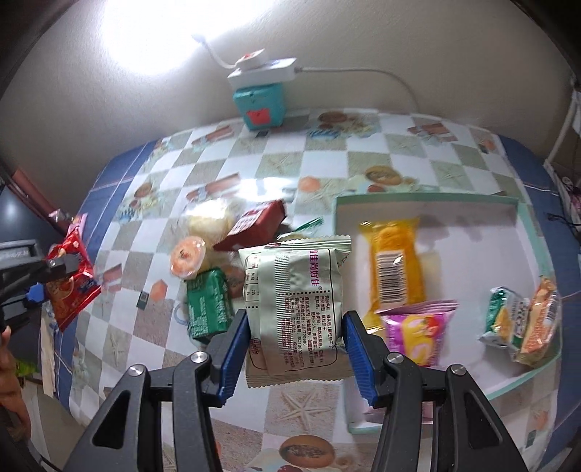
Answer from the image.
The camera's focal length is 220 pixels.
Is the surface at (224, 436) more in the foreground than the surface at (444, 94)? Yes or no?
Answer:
yes
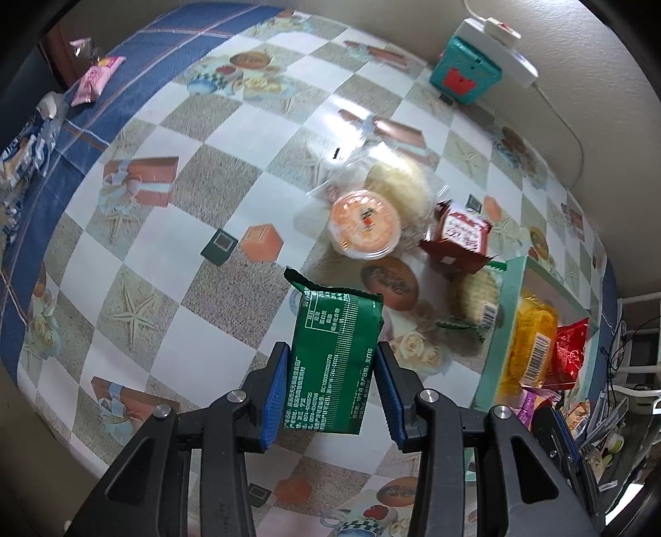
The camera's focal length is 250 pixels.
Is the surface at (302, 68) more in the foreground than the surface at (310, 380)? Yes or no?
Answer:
no
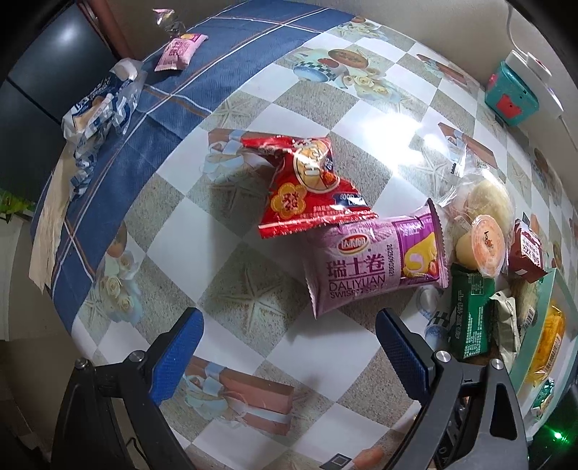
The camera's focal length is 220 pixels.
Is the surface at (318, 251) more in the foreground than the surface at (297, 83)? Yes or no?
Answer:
yes
